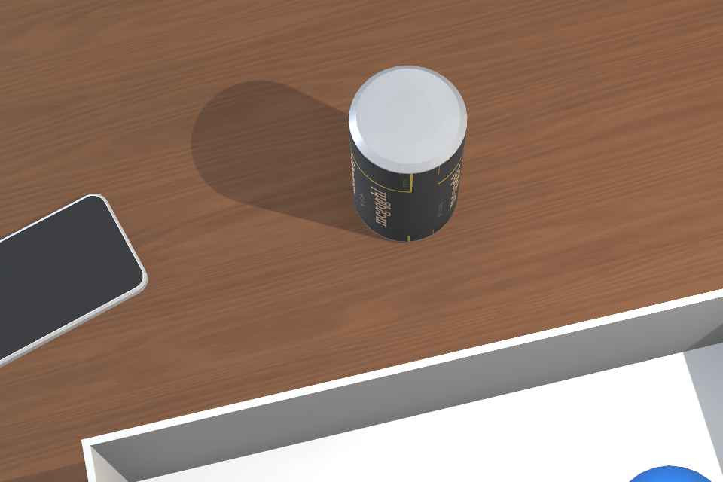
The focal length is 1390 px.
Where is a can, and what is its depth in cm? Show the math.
Location: (407, 151)
Endpoints: (351, 153), (462, 153)
Size in the image = 462 - 351 = 111 px
Physical size ≈ 6.3 cm
Depth = focal length × physical size / size in the image = 1390 × 6.3 / 111 = 78.9 cm
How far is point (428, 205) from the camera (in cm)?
82.0
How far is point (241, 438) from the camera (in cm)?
78.4
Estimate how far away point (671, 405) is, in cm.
83.7
